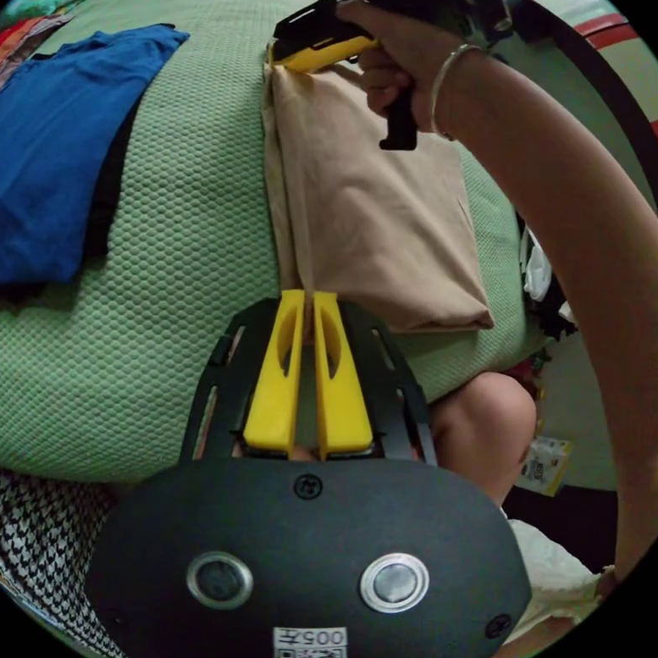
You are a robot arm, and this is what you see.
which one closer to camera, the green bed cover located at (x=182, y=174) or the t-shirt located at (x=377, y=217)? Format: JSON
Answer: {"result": "green bed cover"}
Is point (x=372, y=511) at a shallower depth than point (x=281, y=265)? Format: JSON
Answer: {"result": true}
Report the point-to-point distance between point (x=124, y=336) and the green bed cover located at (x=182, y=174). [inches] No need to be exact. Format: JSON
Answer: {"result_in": 6}
